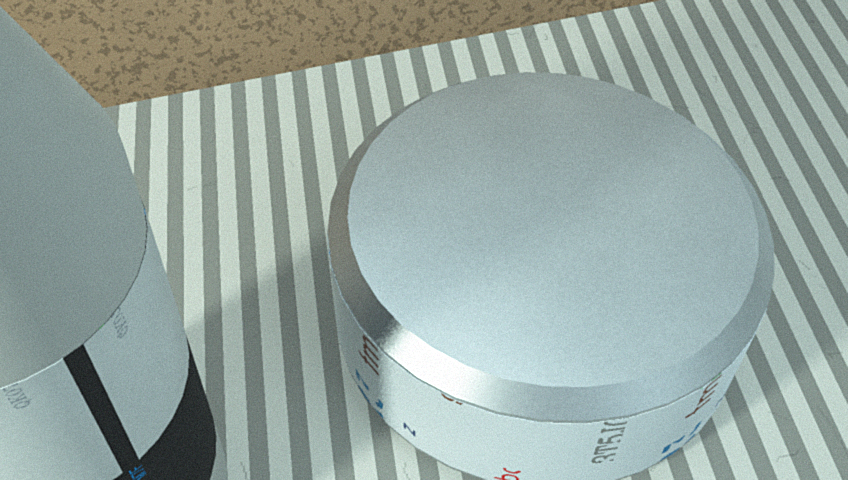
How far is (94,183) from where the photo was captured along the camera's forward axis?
0.112 metres

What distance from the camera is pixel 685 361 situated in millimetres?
164

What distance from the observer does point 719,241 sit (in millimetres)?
180

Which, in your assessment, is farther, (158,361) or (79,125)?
(158,361)

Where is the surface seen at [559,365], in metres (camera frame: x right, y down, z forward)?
(0.023, 0.021, 0.163)

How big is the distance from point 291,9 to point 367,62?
0.027 m

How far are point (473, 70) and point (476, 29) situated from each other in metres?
0.014

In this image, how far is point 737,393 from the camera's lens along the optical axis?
200 millimetres

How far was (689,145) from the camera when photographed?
19.5 cm

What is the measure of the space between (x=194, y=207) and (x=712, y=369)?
12.5 cm

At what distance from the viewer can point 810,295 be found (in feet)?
0.707

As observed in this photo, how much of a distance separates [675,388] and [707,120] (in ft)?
0.351

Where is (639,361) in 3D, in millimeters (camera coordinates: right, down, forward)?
(36, 20, 163)

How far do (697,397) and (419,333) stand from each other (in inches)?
1.94

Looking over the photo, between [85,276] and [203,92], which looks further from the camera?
[203,92]

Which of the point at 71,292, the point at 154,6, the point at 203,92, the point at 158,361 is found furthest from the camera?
the point at 203,92

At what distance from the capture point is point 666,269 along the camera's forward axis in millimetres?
175

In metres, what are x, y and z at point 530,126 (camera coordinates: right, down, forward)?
(0.022, -0.023, 0.198)

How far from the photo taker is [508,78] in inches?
8.14

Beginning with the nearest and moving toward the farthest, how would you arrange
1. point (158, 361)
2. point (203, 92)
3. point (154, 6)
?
point (158, 361) → point (154, 6) → point (203, 92)

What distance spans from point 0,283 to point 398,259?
8.2cm

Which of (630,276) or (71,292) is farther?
(630,276)

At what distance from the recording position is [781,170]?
0.783 ft
